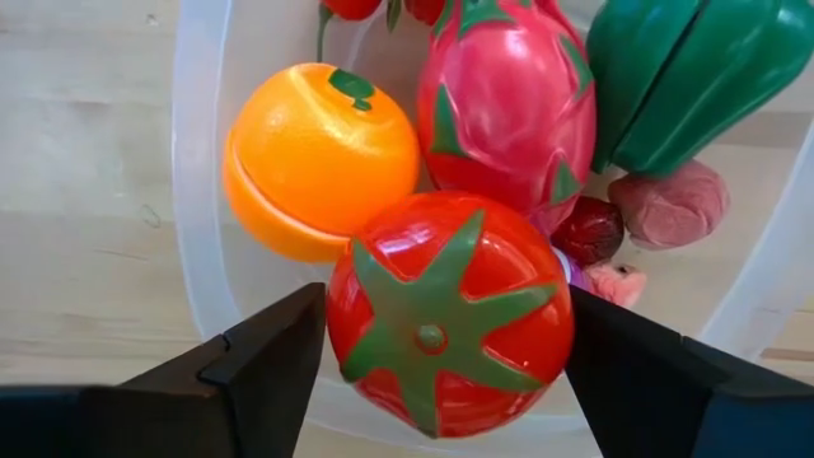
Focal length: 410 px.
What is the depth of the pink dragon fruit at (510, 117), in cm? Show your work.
True size ≈ 4.3 cm
Endpoints: (417, 117), (595, 117)
Apparent size = 595 - 417 = 178 px
Depth = focal length × true size / apparent size = 410 × 4.3 / 178 = 9.9 cm
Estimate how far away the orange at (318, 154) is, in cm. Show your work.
True size ≈ 5.1 cm
Endpoints: (240, 222), (387, 95)
Apparent size = √((387 - 240)² + (222 - 95)²) = 194 px
Depth = focal length × true size / apparent size = 410 × 5.1 / 194 = 10.8 cm
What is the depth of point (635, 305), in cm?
17.0
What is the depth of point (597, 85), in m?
0.107
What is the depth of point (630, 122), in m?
0.106
